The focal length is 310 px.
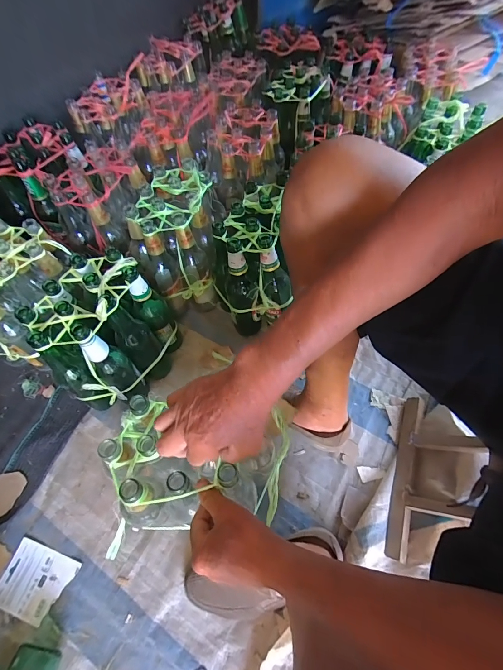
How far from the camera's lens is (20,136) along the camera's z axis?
2.881 ft

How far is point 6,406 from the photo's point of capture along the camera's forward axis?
0.757 metres

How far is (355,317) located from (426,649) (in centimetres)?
23.2

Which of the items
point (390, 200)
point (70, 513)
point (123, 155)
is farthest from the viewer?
point (123, 155)

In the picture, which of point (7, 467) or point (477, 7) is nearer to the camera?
point (7, 467)

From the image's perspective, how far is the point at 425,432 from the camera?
641 millimetres

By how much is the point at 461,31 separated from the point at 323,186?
4.518 feet

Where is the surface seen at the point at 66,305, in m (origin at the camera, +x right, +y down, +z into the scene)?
(-0.326, -0.051, 0.552)

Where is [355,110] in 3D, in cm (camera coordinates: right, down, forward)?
(27.5, -59.5, 82.9)

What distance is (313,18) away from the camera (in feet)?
4.077

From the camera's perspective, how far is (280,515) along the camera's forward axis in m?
0.602

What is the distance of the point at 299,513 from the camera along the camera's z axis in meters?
0.601

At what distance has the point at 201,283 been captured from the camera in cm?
73.9

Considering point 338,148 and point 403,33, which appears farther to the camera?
point 403,33

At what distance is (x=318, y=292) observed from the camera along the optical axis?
0.956 feet

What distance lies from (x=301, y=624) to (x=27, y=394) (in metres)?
0.760

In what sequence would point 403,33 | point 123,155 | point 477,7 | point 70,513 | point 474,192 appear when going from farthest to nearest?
point 403,33 > point 477,7 > point 123,155 > point 70,513 > point 474,192

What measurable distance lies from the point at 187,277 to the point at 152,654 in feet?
2.295

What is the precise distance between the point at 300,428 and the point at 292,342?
0.370 metres

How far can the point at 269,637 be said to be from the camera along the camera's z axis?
0.518 m

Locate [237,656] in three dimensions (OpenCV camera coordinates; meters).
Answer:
(-0.023, 0.528, 0.515)

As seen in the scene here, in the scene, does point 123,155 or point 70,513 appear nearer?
point 70,513

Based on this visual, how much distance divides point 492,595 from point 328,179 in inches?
14.42
